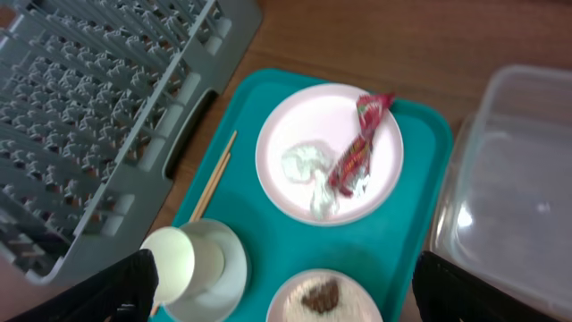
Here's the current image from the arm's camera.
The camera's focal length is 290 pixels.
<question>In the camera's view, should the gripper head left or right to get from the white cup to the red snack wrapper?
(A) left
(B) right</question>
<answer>B</answer>
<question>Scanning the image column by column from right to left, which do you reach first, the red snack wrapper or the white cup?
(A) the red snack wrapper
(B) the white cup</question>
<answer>A</answer>
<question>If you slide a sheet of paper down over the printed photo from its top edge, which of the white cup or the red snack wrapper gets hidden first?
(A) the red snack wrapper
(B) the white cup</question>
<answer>A</answer>
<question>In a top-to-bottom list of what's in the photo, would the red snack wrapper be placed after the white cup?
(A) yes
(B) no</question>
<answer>B</answer>
